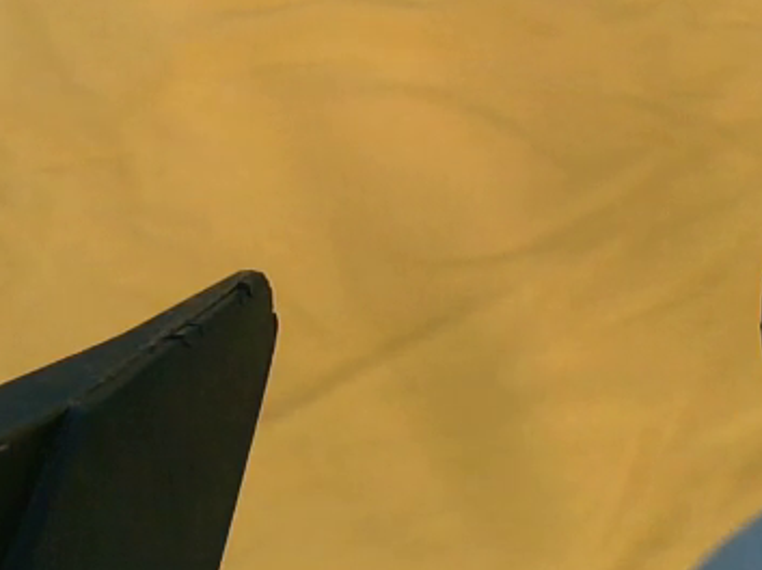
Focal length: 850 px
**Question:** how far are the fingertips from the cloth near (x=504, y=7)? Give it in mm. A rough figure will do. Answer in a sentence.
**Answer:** The gap between the jaw tips and the cloth is about 161 millimeters.

